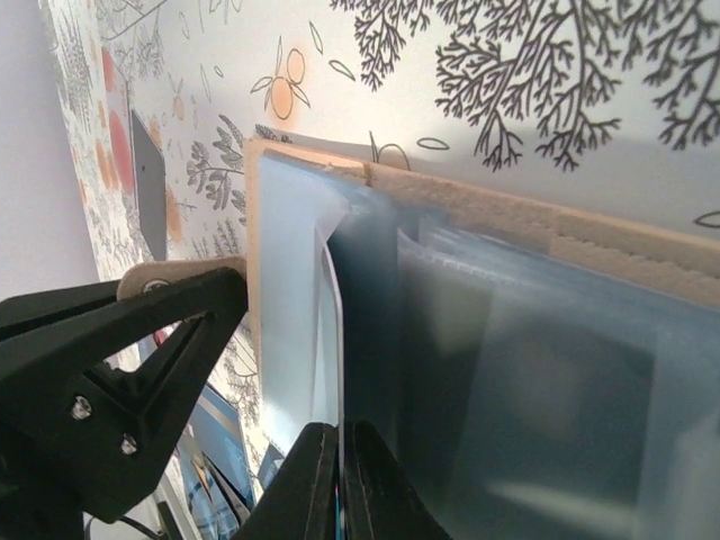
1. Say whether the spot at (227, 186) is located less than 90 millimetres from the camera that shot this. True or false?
false
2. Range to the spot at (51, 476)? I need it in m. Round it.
That's 0.13 metres.
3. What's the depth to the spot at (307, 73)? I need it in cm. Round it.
11 centimetres or so.
